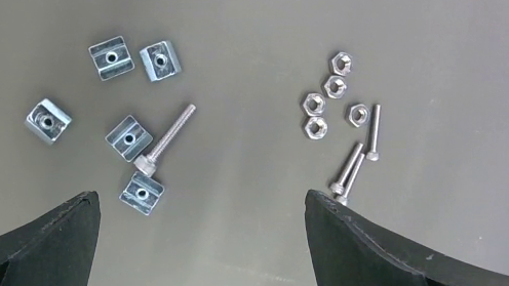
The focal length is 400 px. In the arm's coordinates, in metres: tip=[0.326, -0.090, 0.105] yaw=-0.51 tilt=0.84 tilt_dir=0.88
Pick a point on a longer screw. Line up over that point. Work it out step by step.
Longer screw: pixel (146, 163)
Going straight down, the gripper lands at: (174, 174)
Gap right in the picture ≈ -0.017 m
Gap up in the picture ≈ 0.008 m
Picture right, in the arm's axes = (cos(yaw), sin(yaw)) = (cos(-0.51), sin(-0.51)) = (0.873, -0.488)
Picture up, in the arm's axes = (-sin(yaw), cos(yaw)) = (0.488, 0.873)
Move = gap right × picture right + gap up × picture up = -0.017 × (0.873, -0.488) + 0.008 × (0.488, 0.873) = (-0.011, 0.015) m
Target = tip + move = (0.326, -0.090) + (-0.011, 0.015) = (0.315, -0.075) m
Length of the move = √((-0.011)² + 0.015²) = 0.019 m
Already lined up (within 0.02 m)? 0.019 < 0.02, so yes
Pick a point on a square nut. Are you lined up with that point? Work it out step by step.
Square nut: pixel (47, 122)
Going straight down, the gripper lands at: (174, 174)
Gap right in the picture ≈ -0.070 m
Gap up in the picture ≈ 0.032 m
Picture right, in the arm's axes = (cos(yaw), sin(yaw)) = (cos(-0.51), sin(-0.51)) = (0.873, -0.488)
Picture up, in the arm's axes = (-sin(yaw), cos(yaw)) = (0.488, 0.873)
Move = gap right × picture right + gap up × picture up = -0.070 × (0.873, -0.488) + 0.032 × (0.488, 0.873) = (-0.045, 0.062) m
Target = tip + move = (0.326, -0.090) + (-0.045, 0.062) = (0.281, -0.028) m
Length of the move = √((-0.045)² + 0.062²) = 0.077 m
Lined up (within 0.02 m)? 0.077 ≥ 0.02, so no
